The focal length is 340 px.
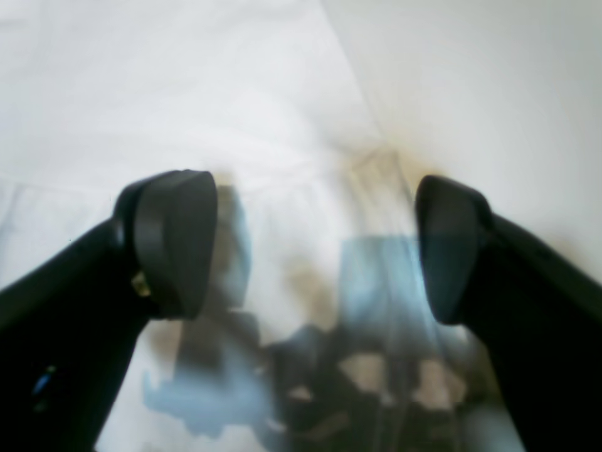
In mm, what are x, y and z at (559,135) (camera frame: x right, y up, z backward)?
(78, 27, -100)

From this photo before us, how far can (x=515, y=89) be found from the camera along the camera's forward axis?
0.339 ft

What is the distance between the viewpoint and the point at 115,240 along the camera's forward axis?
0.242 feet

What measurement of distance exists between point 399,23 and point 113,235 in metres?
0.11

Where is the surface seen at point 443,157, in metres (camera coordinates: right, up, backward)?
(0.046, 0.022, -0.109)

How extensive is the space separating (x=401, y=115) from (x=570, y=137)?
5.0 centimetres

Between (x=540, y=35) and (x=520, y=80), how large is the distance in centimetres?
1.5

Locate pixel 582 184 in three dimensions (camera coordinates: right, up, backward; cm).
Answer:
(8.4, 1.2, -9.9)

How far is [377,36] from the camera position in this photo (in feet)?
0.38

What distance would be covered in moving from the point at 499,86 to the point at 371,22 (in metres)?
0.05

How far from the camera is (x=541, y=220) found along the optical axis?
0.10 m

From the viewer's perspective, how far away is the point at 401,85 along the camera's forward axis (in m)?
0.11

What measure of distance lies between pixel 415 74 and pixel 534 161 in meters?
0.05

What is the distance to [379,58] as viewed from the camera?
0.12 m

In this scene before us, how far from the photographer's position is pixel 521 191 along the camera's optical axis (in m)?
0.10

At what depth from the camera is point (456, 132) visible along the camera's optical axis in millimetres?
108

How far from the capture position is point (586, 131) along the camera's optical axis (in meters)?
0.10
